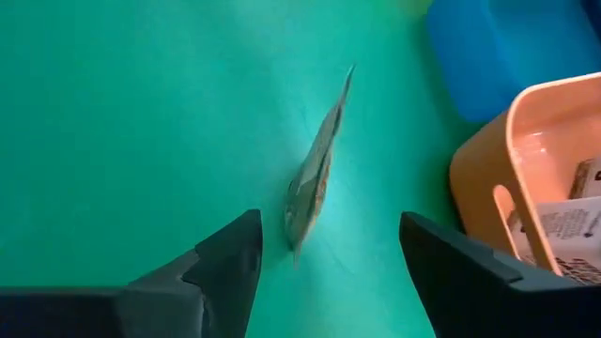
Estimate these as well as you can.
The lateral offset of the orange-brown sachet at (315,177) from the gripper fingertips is 0.007 m left.
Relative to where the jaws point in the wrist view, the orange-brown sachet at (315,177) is 0.006 m up.
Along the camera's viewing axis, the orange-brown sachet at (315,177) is 0.133 m out.
